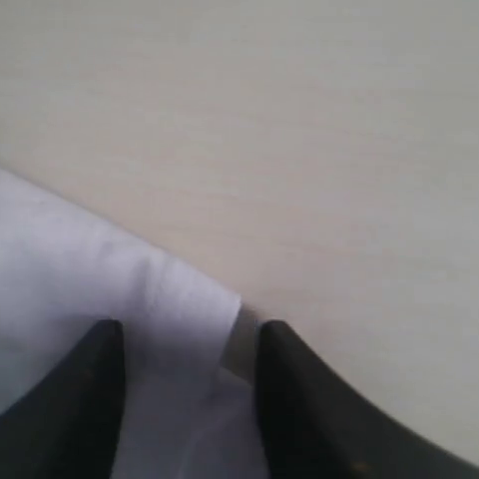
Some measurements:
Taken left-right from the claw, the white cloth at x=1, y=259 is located 1.9 in to the left.
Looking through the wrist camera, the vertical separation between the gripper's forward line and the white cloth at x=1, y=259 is 0.6 in up.
